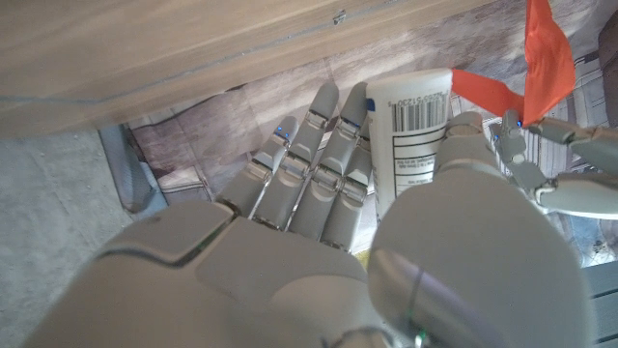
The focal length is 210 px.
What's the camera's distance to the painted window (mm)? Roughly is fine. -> I don't see the painted window anywhere in the frame.
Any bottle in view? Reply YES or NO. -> YES.
